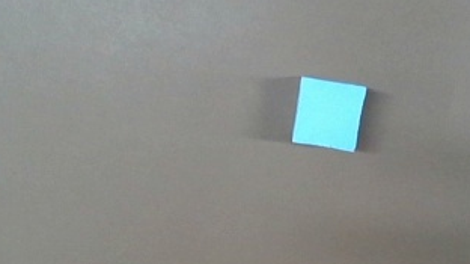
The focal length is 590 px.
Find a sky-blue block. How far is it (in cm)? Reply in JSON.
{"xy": [327, 106], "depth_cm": 53.2}
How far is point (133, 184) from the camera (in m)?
0.614
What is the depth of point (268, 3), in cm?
57.8
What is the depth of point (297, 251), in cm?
61.8
